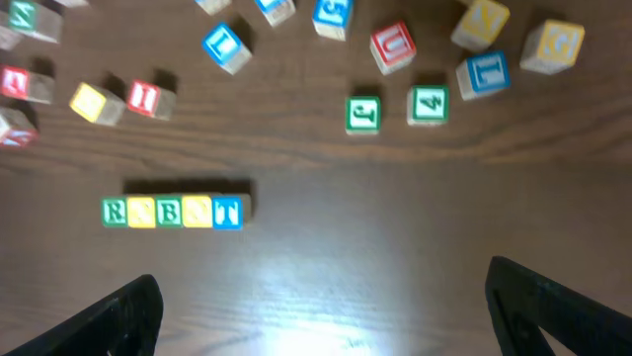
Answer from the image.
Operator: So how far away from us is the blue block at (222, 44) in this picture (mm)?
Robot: 302 millimeters
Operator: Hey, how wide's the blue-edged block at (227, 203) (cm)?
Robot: 3.1 centimeters
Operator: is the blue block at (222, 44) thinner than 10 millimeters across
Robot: no
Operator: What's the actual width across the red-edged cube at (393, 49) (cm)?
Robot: 3.4 centimeters
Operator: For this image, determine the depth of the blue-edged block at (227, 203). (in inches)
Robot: 12.2 inches
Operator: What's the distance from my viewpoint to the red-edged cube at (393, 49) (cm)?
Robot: 28.1 centimeters
